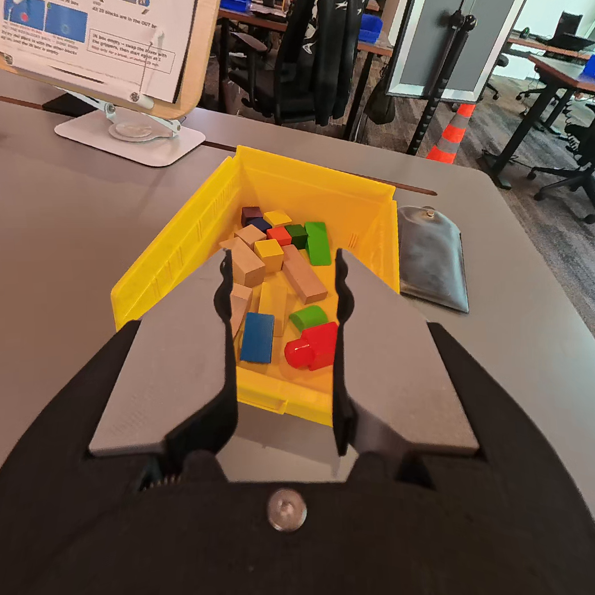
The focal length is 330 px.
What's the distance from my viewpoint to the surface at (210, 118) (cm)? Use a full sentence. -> The camera is separated from the surface at (210, 118) by 70.4 cm.
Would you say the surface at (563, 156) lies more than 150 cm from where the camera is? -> yes
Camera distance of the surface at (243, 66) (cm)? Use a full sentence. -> The surface at (243, 66) sits 259.1 cm from the camera.
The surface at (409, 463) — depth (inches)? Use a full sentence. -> The camera is separated from the surface at (409, 463) by 2.6 in.
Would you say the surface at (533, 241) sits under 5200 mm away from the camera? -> yes
